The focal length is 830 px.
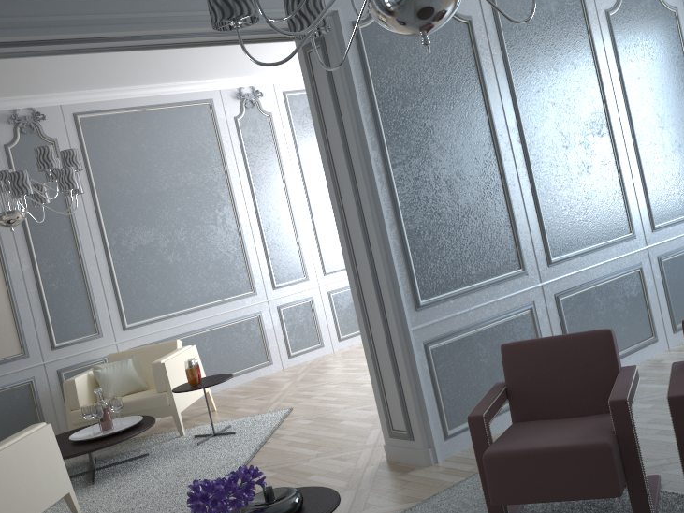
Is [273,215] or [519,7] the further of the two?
[273,215]

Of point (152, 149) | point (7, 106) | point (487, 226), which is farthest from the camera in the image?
point (152, 149)

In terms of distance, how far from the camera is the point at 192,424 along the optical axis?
6.28 metres

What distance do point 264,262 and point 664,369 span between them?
4021 mm

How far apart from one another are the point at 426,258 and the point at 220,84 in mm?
4172

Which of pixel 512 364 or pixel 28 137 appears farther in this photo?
pixel 28 137

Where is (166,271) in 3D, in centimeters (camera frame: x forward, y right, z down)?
(722, -152, 12)

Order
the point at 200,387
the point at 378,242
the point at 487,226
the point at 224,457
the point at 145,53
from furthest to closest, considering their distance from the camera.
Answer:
the point at 145,53 → the point at 200,387 → the point at 224,457 → the point at 487,226 → the point at 378,242

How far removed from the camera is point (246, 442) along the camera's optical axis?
530 centimetres

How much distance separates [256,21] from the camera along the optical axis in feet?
6.78

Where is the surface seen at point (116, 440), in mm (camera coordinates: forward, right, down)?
(5144, -1374, 1120)

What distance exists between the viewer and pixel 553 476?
278 centimetres

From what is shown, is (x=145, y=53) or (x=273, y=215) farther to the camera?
(x=273, y=215)

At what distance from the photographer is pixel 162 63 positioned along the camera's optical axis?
6.49 metres

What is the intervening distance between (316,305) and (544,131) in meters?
3.82

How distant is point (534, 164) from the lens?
4.65m

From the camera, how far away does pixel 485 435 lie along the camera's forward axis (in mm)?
2990

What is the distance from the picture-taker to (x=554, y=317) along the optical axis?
463cm

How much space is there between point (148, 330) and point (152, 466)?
2021 millimetres

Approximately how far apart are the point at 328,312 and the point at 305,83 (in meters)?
4.20

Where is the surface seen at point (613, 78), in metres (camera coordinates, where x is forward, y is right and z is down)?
(5.14, 1.71, -1.12)

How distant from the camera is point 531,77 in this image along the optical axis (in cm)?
470

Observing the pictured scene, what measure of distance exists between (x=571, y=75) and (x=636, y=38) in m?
0.77
